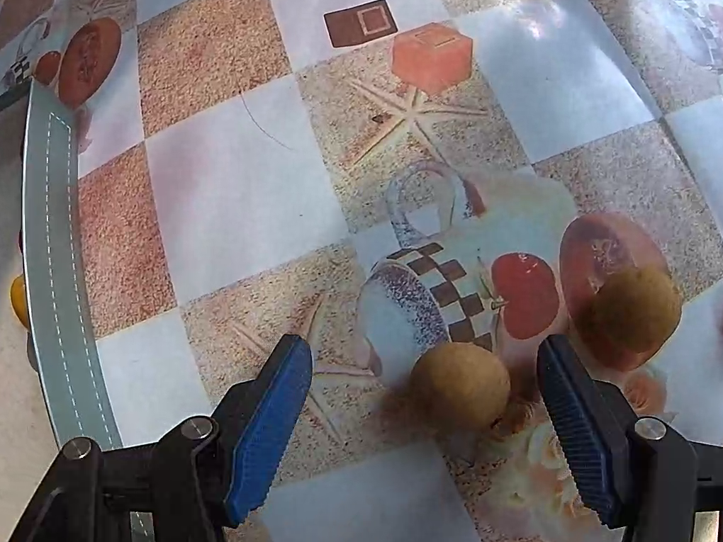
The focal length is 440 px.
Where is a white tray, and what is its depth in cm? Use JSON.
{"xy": [59, 255], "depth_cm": 11.3}
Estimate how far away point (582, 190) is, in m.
0.141
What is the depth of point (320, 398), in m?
0.123
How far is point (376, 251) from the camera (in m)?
0.134
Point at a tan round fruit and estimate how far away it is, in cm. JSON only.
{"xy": [459, 385], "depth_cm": 10.4}
